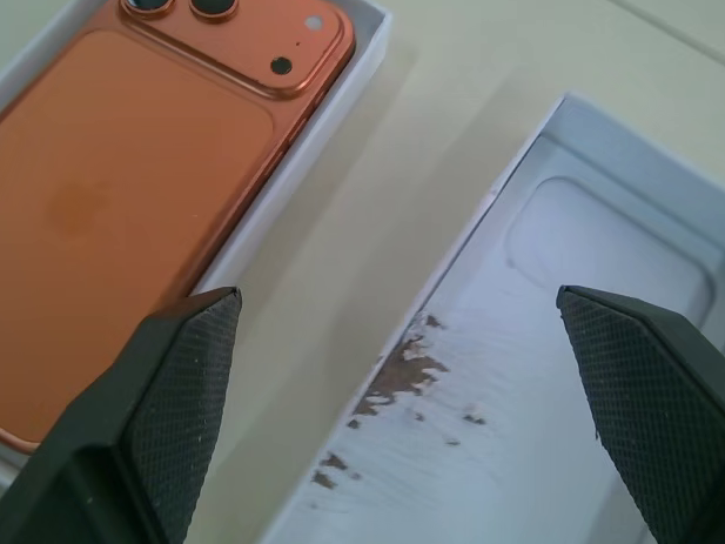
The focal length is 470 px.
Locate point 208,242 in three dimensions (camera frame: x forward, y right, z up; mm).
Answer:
(145, -48, 9)

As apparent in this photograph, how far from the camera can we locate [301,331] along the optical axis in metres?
0.17

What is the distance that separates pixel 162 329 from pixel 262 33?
0.449 feet

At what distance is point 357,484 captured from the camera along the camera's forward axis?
157mm

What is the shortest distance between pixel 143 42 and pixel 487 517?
0.674 ft

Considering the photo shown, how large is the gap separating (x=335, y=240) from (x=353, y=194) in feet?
0.07

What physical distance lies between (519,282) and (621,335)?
4.12 inches

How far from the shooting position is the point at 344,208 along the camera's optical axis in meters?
0.19

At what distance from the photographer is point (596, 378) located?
3.45 inches

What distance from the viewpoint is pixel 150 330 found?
0.241ft

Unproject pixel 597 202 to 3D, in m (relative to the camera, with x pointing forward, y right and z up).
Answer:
(0.196, 0.100, 0.029)

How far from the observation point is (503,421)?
0.548 ft

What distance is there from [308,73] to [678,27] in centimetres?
19.9

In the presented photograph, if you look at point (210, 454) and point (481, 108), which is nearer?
point (210, 454)

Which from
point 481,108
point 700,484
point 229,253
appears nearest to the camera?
point 700,484

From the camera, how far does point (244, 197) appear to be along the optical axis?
0.15m

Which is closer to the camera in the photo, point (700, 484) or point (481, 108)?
point (700, 484)

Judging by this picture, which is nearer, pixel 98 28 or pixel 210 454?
pixel 210 454

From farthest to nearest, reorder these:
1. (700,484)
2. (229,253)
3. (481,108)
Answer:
(481,108) > (229,253) > (700,484)

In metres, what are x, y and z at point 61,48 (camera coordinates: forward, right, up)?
(0.162, -0.107, 0.080)

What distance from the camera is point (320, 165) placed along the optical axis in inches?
7.68

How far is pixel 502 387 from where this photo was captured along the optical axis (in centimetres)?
17.0

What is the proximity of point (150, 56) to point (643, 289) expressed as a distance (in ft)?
0.68
